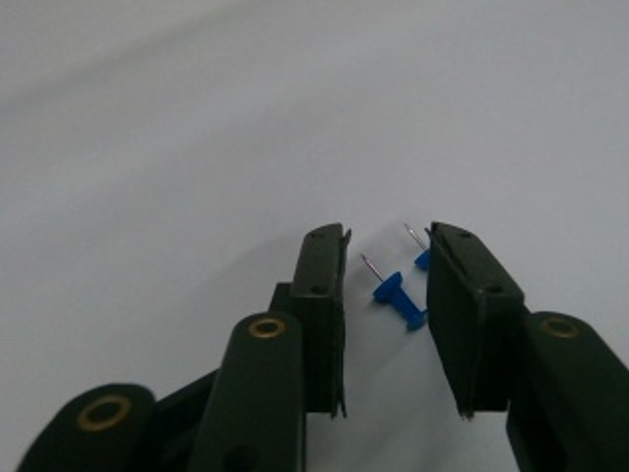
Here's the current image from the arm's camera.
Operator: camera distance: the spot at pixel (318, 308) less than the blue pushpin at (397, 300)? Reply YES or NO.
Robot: YES
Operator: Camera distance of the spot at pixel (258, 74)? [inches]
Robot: approximately 6.0 in
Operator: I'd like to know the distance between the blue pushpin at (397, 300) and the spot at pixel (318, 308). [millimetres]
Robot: approximately 45 mm
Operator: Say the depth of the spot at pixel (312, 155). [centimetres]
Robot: approximately 13.6 cm
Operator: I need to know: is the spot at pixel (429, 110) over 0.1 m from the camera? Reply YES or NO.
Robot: YES
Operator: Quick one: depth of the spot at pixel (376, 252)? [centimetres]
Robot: approximately 12.0 cm
